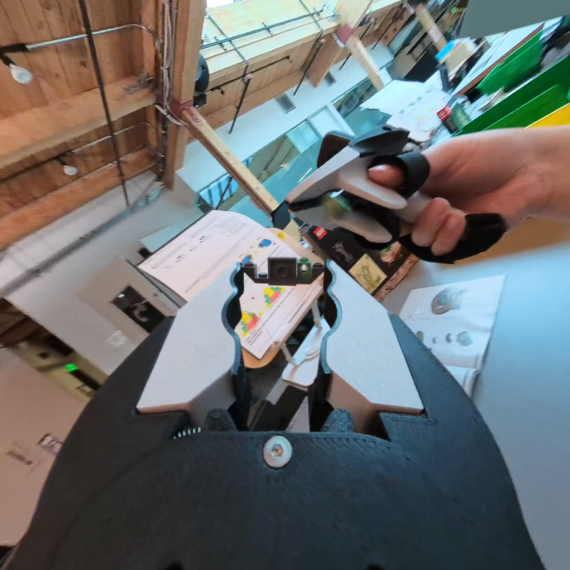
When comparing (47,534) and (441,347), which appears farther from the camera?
(441,347)

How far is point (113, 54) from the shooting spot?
2517mm

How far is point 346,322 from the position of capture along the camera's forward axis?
0.088 metres

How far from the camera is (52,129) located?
238.6 cm

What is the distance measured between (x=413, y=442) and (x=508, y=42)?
2520 mm

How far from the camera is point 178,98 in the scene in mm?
2917

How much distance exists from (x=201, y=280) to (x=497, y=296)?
0.572 metres

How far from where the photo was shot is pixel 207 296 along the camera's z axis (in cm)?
10.3

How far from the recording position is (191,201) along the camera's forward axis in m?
4.656

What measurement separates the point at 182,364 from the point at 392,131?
0.205 m

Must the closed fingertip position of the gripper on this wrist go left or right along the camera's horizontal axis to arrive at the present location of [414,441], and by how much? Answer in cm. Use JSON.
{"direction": "right", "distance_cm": 3.0}

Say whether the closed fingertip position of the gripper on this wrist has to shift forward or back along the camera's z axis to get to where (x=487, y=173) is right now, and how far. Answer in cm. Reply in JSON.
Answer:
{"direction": "forward", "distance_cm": 2.3}

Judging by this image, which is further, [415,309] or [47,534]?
[415,309]

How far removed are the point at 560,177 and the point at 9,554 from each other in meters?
2.944

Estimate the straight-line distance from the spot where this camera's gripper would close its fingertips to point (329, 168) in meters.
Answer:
0.068

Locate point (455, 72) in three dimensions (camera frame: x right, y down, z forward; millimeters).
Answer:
(3517, -4382, 4940)

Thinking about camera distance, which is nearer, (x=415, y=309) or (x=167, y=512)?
(x=167, y=512)

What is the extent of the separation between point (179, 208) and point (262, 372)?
3753 millimetres

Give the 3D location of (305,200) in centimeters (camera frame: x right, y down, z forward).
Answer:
(1.3, -5.5, 15.5)

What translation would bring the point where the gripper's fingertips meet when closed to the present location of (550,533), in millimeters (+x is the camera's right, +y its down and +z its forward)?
(214, 213, 39)

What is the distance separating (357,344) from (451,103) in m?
1.425

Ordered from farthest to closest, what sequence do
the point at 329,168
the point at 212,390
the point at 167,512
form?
the point at 329,168 > the point at 212,390 > the point at 167,512

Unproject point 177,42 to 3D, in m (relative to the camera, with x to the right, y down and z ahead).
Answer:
(-1.090, -2.448, 2.416)

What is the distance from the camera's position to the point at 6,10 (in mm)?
1734

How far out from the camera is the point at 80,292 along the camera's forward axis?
3.739 m

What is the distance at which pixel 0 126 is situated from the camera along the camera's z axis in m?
2.202

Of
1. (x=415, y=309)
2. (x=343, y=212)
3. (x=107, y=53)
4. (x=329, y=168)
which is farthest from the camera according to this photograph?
(x=107, y=53)
